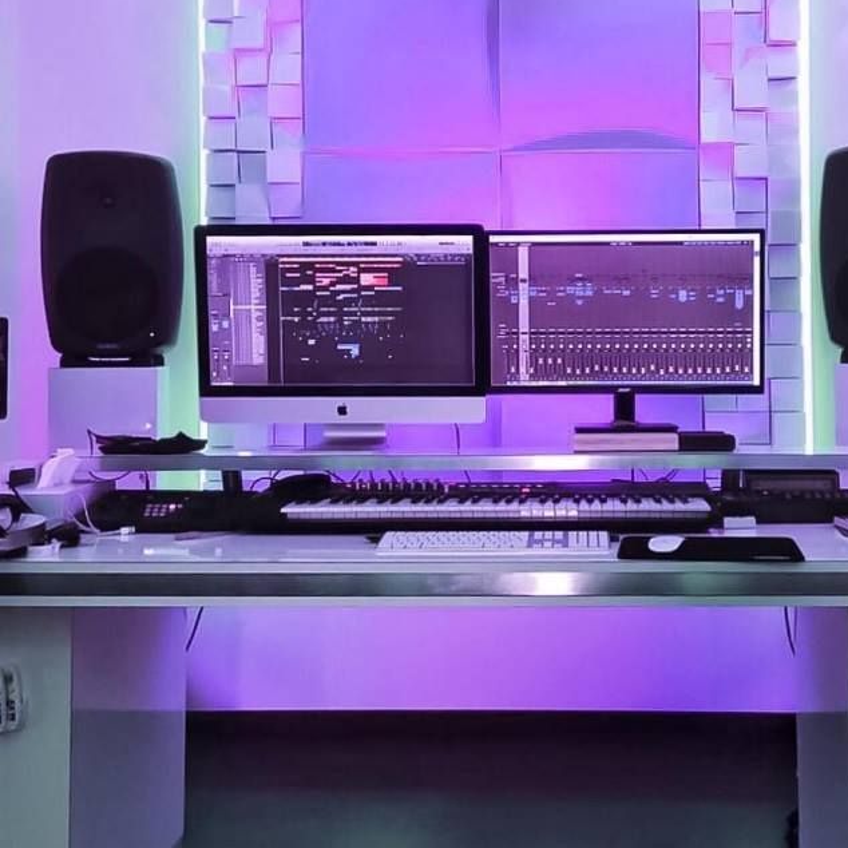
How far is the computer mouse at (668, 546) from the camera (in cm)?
144.6
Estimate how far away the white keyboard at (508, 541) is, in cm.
148.0
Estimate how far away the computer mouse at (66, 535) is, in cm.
155.1
